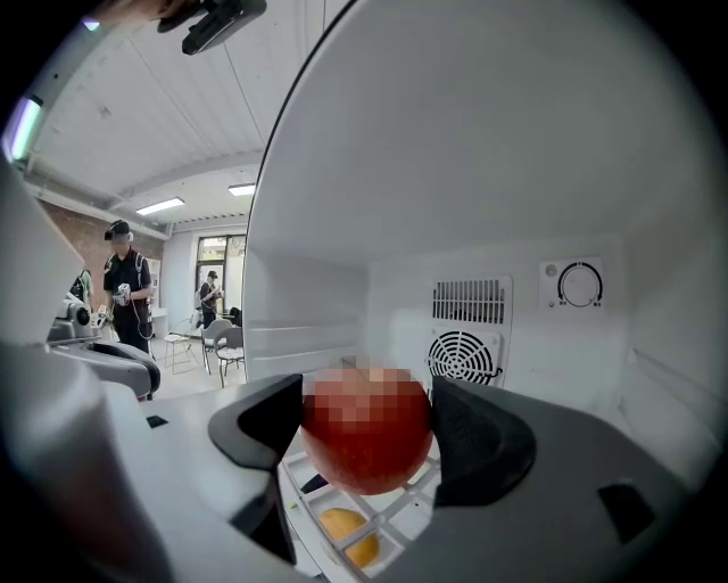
farther one between point (380, 314) and point (428, 263) = point (380, 314)
point (225, 246) camera range (inches) = 127.5
point (432, 175) distance to camera (inches) = 3.0
dist point (394, 294) to point (428, 263) (inches) = 2.9
